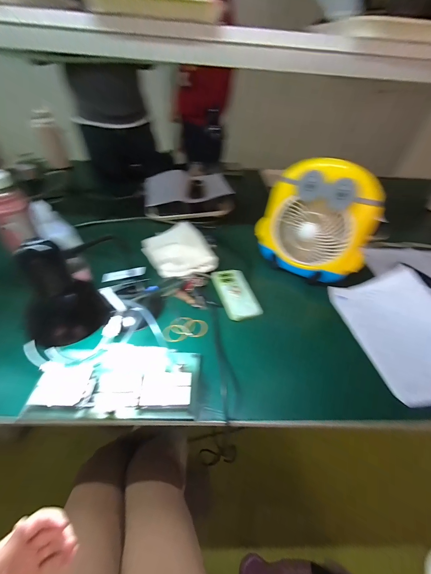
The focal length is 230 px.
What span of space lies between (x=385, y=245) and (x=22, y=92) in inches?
61.24

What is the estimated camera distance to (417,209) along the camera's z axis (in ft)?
3.371

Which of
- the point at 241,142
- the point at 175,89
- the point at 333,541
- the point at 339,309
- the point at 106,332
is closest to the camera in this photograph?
the point at 106,332

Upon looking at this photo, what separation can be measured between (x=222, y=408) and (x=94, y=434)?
2.181ft

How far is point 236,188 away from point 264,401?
38.13 inches

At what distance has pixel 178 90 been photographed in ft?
3.811

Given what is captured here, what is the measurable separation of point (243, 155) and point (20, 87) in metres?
0.955

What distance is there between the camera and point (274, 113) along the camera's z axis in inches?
36.37

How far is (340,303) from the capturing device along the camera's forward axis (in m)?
0.593

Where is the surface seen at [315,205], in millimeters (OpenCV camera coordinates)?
(232, -190, 538)

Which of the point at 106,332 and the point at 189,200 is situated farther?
the point at 189,200

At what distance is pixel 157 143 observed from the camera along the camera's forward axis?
1.446 m

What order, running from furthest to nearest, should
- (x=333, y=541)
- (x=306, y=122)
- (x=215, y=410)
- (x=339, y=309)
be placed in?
(x=306, y=122), (x=333, y=541), (x=339, y=309), (x=215, y=410)

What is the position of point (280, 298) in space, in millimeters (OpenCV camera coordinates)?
(197, 34, 702)

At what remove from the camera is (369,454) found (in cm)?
66.1

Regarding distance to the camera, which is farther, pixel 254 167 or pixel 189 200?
pixel 254 167

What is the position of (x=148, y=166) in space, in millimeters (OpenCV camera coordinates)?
(-438, -793, 1526)

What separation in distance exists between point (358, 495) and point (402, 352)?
1.589 ft

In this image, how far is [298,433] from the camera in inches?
32.75

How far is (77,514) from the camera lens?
48.9 centimetres

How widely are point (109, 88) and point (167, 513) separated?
1.700 metres

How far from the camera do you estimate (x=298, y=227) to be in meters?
0.591
